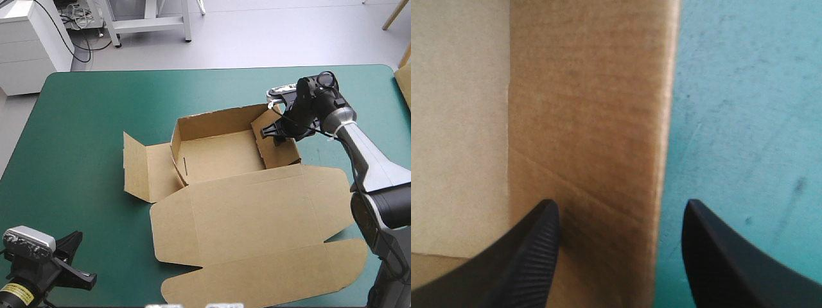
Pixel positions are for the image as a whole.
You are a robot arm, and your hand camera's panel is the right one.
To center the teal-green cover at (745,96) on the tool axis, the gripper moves 7.4 cm right and 3.0 cm up.
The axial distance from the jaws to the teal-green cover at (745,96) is 8.2 cm.
